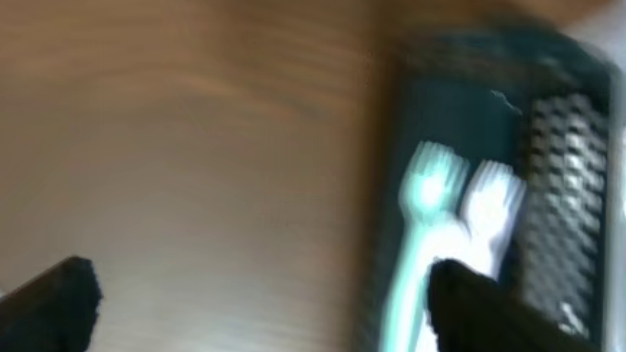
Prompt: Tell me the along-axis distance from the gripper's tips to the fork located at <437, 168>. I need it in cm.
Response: 21.5 cm

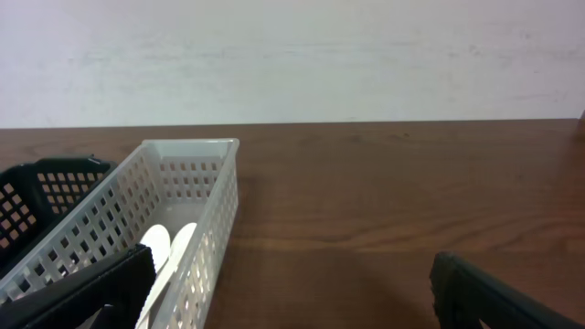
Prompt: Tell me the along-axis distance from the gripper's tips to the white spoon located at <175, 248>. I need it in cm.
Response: 16.9 cm

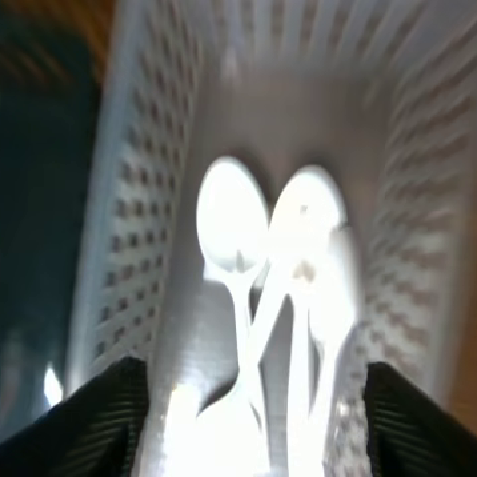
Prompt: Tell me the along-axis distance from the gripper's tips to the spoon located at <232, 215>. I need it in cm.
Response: 12.9 cm

